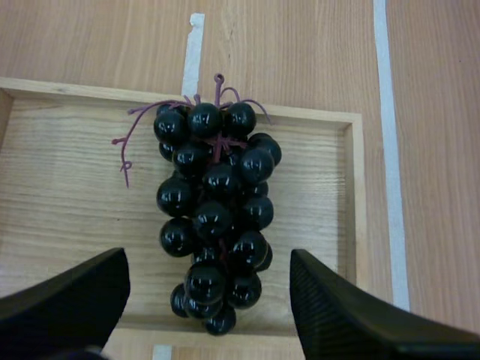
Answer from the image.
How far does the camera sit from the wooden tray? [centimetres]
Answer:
19.6 cm.
